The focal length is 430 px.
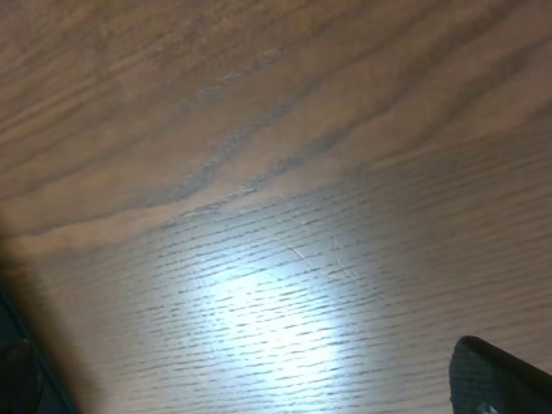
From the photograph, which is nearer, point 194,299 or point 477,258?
point 477,258

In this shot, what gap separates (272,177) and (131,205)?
0.269 ft

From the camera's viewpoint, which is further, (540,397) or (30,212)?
(30,212)

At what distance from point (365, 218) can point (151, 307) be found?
0.138 meters

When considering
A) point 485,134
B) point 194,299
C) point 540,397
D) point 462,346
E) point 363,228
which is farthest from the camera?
point 194,299

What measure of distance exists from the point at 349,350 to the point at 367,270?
5.0 cm

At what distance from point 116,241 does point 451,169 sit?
18.1 centimetres

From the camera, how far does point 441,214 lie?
20.4 centimetres

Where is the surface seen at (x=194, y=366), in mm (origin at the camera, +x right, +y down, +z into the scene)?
(-51, 100, 262)

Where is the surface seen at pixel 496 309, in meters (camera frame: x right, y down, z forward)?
(0.106, 0.050, 0.215)

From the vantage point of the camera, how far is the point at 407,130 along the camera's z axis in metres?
0.194

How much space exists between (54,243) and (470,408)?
241 millimetres

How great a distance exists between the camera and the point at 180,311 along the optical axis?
250 millimetres

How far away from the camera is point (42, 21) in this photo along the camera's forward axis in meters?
0.206

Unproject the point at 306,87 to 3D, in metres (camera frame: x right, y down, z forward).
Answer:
(0.013, -0.054, 0.195)

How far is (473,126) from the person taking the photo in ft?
0.620

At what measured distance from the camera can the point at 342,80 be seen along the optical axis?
0.192 metres

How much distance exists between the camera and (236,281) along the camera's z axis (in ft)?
0.773

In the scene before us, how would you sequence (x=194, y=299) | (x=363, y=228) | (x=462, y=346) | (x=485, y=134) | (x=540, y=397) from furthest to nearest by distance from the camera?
(x=194, y=299) → (x=363, y=228) → (x=485, y=134) → (x=462, y=346) → (x=540, y=397)

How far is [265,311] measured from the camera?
9.40 inches

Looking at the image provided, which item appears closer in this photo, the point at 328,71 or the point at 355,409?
the point at 328,71

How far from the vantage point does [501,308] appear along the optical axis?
0.214m

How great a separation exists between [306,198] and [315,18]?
3.19 inches
